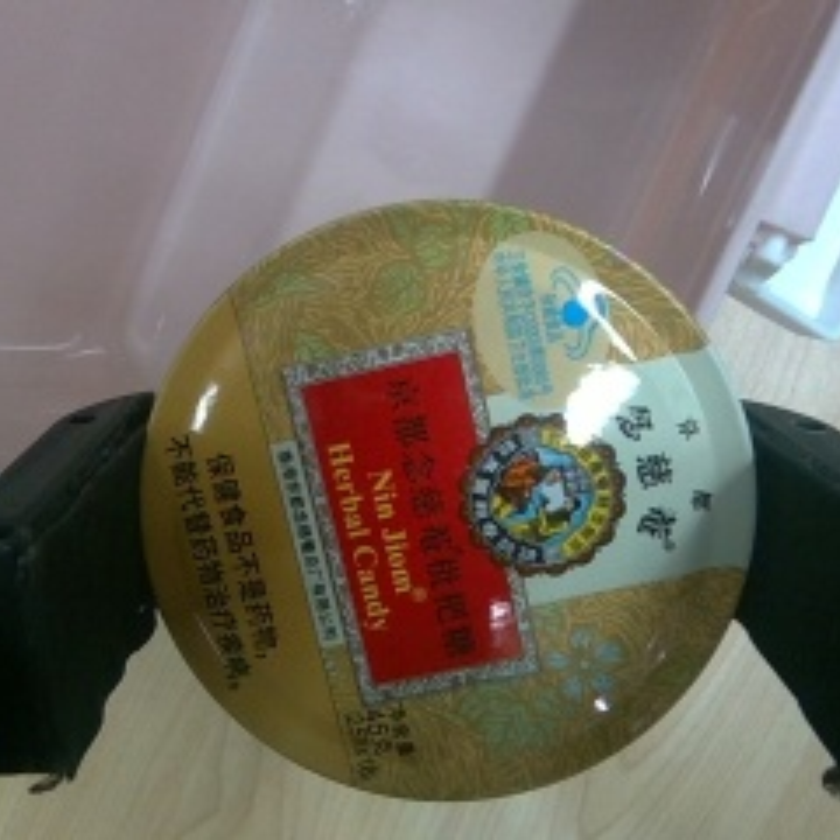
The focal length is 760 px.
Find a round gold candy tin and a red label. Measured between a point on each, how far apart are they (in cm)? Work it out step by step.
Round gold candy tin: at (449, 481), depth ~ 8.4 cm
Red label: at (393, 411), depth ~ 8.3 cm
Gap in the image plane ~ 1.0 cm
Depth gap = 8.4 - 8.3 = 0.1 cm
Distance = sqrt(gap in the image plane**2 + depth gap**2) = sqrt(1.0**2 + 0.1**2) = 1.0 cm
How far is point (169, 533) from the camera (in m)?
0.09
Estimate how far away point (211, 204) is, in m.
0.26
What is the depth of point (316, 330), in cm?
8.3
